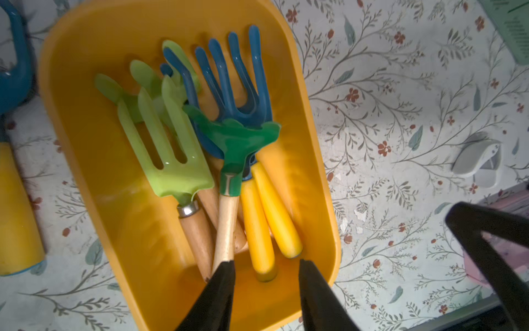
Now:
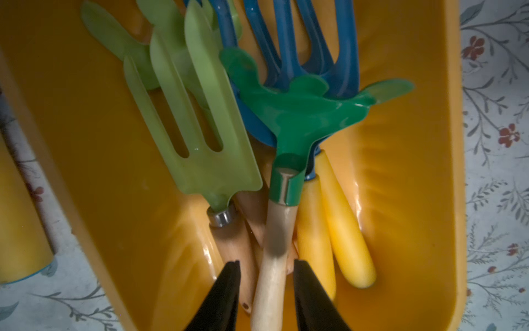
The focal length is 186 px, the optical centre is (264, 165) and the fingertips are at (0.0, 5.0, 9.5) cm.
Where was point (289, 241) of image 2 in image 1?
[234, 221]
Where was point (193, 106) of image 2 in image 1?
[166, 133]
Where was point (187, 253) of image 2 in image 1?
[161, 241]
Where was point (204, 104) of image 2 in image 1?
[174, 132]
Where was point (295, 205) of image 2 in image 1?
[236, 196]
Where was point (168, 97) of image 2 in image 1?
[149, 127]
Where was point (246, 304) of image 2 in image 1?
[207, 277]
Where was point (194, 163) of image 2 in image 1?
[166, 173]
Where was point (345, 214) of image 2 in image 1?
[277, 204]
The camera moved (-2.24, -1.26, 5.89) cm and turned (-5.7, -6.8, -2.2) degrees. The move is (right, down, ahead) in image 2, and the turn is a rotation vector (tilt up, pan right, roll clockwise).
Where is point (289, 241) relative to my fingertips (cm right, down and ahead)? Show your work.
In image 1: (234, 221)
Lens distortion: small
Without the rotation = (234, 221) rotated by (5.7, 6.8, 2.2) degrees = (255, 200)
Parallax in y = 200 - 241 = -41 px
Pixels from centre = 200 - 165 = 35 px
Depth = (focal length * move down - pixels from centre * move ahead) / parallax = (186 * (-1.26) - 35 * 5.89) / (-41) = (-234.36 - 206.15) / (-41) = -440.51 / (-41) = 10.7 cm
Right of the camera ≈ 1.5 cm
Down from the camera ≈ 4.1 cm
From the fingertips = (right, down, depth) - fingertips = (1.5, 4.1, 10.7) - (0.0, 5.0, 9.5) = (1.5, -0.9, 1.2) cm
Would the fingertips close on that exact spot? maybe
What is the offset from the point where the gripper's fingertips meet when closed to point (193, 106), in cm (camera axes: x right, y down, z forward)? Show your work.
In image 1: (166, 133)
Lens distortion: small
Without the rotation = (166, 133) rotated by (5.7, 6.8, 2.2) degrees = (192, 113)
Parallax in y = 113 - 106 = 7 px, too small to triangulate
Depth by eye ≈ 10.9 cm
Right of the camera ≈ -4.2 cm
Down from the camera ≈ -3.3 cm
From the fingertips = (right, down, depth) - fingertips = (-4.2, -3.3, 10.9) - (0.0, 5.0, 9.5) = (-4.2, -8.3, 1.4) cm
Would the fingertips close on that exact spot? no
